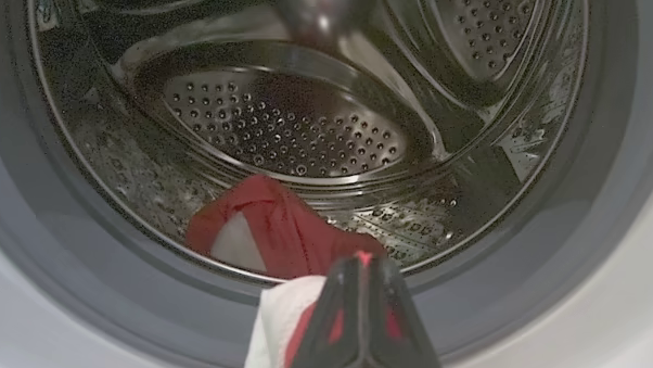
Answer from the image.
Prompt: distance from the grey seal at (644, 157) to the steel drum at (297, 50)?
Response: 43 centimetres

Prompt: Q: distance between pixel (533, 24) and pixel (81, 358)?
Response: 50 centimetres

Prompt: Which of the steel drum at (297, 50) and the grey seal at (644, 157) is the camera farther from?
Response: The steel drum

